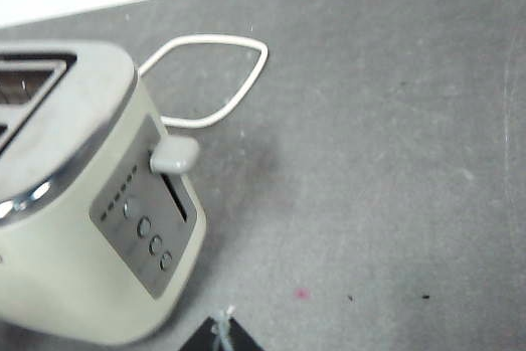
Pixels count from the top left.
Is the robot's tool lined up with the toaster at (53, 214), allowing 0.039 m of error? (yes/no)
no
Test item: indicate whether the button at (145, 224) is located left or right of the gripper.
left
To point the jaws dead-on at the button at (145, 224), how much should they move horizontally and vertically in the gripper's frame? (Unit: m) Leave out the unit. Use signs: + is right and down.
-0.054, 0.028
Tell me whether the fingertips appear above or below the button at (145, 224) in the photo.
below
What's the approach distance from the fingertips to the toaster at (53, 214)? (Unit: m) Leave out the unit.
0.111
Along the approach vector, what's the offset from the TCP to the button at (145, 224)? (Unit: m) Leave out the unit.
0.167
